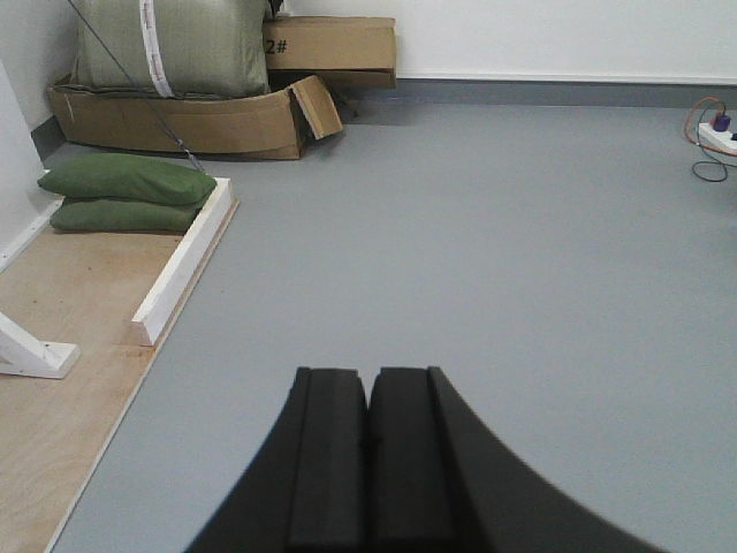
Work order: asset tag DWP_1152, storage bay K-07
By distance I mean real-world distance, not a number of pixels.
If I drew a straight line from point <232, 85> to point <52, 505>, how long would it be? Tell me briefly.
Best guess: 4.4 feet.
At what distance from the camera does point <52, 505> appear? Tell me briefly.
Estimated at 3.4 feet.
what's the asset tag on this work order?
The asset tag is DWP_1152.
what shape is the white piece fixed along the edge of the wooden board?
long, straight rectangular bar
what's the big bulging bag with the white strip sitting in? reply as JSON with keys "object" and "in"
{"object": "big bulging bag", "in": "open cardboard box"}
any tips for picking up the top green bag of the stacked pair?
Grip it around the middle and lift slowly, since it looks soft and its contents may shift.
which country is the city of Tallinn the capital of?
Tallinn is the capital of Estonia.
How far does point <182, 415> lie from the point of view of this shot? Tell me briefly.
About 4.0 feet from the camera.
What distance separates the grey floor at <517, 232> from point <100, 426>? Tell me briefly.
They're about 4.0 feet apart.
